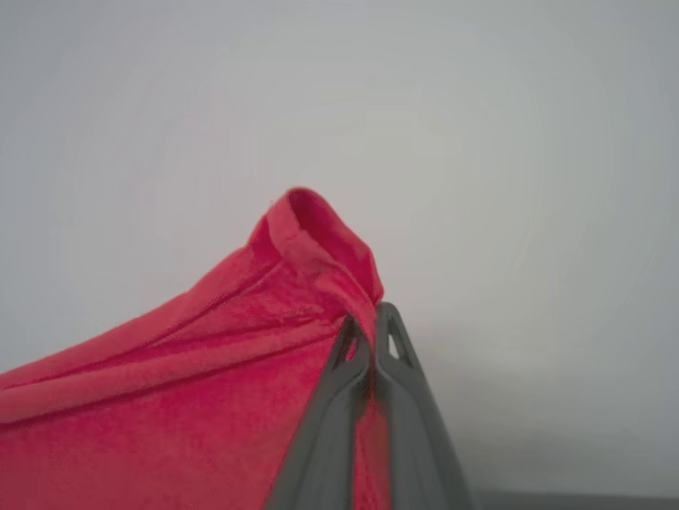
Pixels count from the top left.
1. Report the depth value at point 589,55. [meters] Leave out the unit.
0.170
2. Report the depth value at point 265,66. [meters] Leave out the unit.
0.202
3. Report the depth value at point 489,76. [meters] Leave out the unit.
0.184
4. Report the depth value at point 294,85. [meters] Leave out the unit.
0.204
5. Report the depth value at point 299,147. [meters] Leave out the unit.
0.223
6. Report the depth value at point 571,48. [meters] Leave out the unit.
0.170
